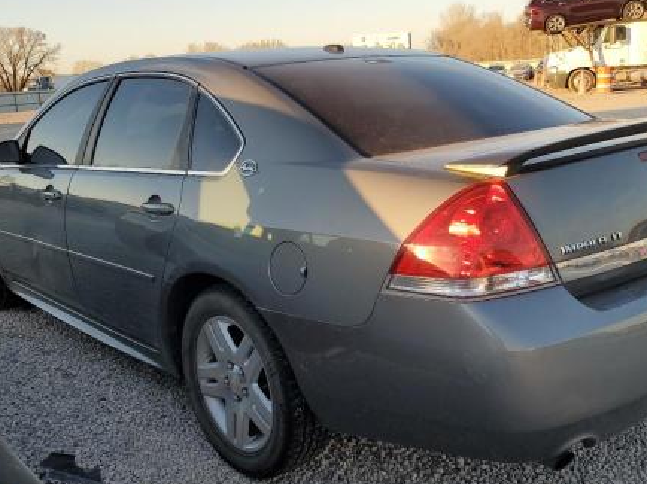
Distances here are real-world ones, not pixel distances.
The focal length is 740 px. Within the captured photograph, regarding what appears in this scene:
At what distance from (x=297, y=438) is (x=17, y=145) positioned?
8.71ft

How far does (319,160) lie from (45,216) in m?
1.97

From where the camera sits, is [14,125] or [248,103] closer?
[248,103]

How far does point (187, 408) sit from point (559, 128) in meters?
1.97

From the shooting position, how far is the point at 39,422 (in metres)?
3.24

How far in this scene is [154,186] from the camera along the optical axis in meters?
3.03

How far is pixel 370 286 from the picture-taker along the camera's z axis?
7.03 feet

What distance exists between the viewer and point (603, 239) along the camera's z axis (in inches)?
84.9

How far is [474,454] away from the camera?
83.3 inches

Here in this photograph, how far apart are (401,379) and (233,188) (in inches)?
37.6

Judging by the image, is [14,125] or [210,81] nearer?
[210,81]

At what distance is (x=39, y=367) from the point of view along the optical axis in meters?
3.86

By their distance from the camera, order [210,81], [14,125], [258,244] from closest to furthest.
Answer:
[258,244] < [210,81] < [14,125]

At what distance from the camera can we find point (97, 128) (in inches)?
142

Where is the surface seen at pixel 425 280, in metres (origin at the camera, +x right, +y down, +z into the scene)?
(0.28, 0.11, 2.04)

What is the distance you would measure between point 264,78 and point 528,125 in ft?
3.33

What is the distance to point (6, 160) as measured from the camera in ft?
13.5

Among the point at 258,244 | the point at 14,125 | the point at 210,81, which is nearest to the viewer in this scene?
the point at 258,244

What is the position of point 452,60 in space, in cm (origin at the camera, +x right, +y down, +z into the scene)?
(62, -88, 359)

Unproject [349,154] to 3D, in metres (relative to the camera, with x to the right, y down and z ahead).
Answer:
(0.08, -0.28, 2.41)

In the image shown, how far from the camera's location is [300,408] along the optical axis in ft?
8.17

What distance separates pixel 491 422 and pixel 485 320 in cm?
29

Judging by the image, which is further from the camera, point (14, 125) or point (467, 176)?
point (14, 125)
